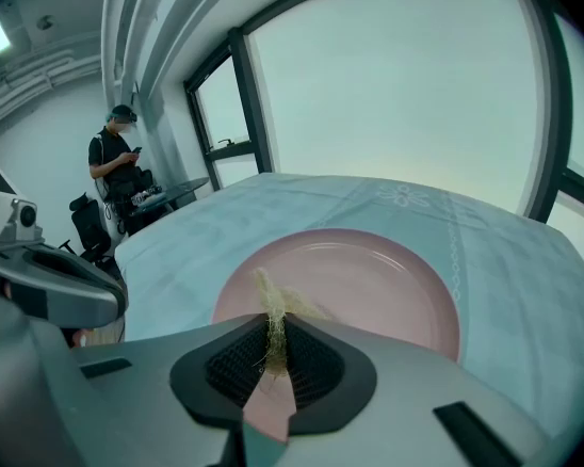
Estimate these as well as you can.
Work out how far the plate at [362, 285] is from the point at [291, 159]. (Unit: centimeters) That's roughly 111.1cm.
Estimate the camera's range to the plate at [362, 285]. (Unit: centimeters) Somewhere near 20.5cm.
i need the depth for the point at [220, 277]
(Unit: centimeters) Approximately 24.2cm.
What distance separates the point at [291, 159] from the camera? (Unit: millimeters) 1124mm or so.
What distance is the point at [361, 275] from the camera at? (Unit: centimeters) Approximately 21.6cm.
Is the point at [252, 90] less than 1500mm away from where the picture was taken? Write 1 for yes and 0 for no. 1
